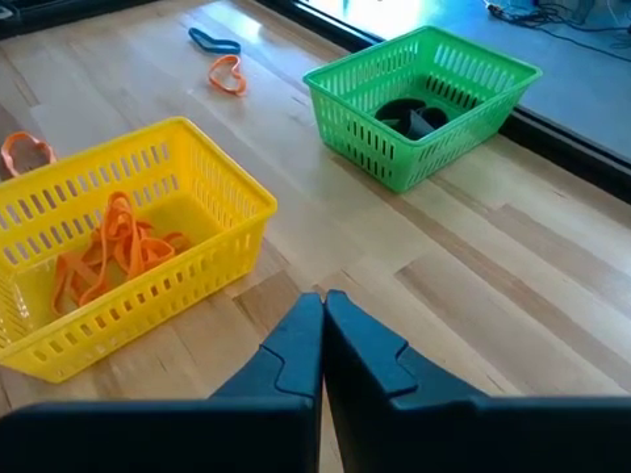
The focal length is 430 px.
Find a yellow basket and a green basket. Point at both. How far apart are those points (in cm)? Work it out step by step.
Yellow basket: at (4, 230), depth ≈ 24.7 cm
Green basket: at (427, 66), depth ≈ 39.0 cm
Difference in the image plane ≈ 33.2 cm
Depth difference = 39.0 - 24.7 = 14.3 cm
Straight-line distance = √(difference in the image plane² + depth difference²) = √(33.2² + 14.3²) = 36.1 cm
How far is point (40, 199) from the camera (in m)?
0.25
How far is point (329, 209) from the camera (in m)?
0.30
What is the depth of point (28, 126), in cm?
37.5
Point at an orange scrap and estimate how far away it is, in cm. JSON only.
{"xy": [124, 242], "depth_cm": 25.6}
